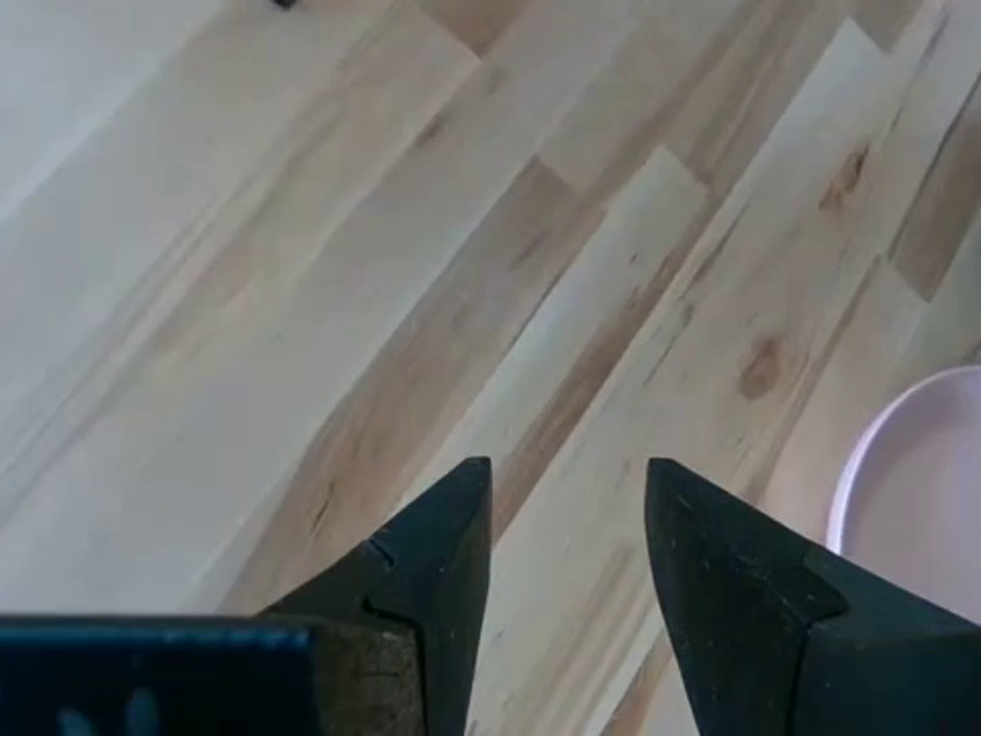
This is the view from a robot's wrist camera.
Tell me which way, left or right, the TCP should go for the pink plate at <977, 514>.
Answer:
right
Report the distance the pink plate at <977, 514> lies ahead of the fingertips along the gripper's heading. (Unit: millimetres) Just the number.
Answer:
217
